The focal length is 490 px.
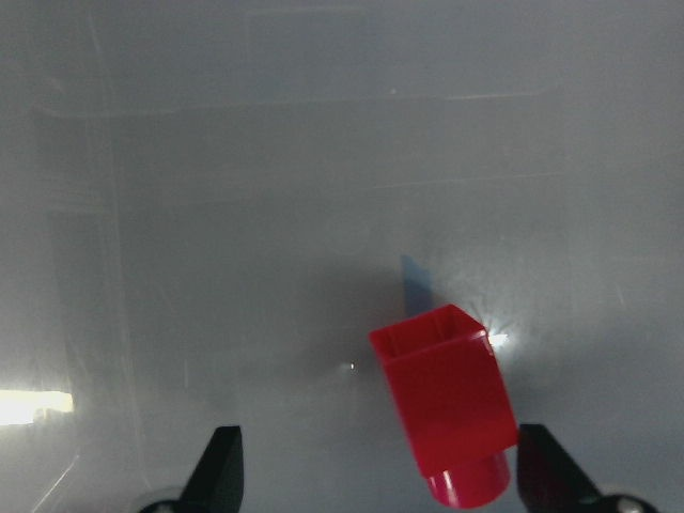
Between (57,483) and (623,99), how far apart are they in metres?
0.23

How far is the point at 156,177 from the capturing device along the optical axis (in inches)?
6.27

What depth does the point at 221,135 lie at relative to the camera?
0.16 meters

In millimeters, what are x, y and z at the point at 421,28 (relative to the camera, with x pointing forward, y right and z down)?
(162, 25, -74)

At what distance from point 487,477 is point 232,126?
0.13 meters

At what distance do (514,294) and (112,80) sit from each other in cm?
15.1

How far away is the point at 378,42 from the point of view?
0.16m

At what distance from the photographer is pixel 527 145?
170mm

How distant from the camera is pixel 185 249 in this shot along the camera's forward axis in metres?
0.16

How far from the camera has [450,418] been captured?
0.457ft

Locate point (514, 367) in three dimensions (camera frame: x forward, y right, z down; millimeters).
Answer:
(179, 61, 40)

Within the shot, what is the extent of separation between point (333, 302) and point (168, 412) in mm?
67

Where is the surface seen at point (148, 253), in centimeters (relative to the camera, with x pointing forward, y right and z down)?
(16.2, -6.5, -0.1)

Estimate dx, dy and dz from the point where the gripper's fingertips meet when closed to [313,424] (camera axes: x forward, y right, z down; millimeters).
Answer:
(13, -23, 1)

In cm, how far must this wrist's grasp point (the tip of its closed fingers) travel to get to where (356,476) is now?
2.8

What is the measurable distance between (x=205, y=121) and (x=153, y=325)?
0.227 feet

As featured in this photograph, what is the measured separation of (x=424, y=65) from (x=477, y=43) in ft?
0.06

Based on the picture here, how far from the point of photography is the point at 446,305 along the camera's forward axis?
0.568 ft

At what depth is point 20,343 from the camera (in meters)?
0.16

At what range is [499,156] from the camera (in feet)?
0.56

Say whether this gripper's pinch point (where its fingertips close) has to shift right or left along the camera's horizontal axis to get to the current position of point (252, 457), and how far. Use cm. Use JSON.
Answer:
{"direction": "left", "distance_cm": 4.5}

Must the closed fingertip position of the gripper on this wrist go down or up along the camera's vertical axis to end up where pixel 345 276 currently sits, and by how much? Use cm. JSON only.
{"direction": "up", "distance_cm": 5.2}
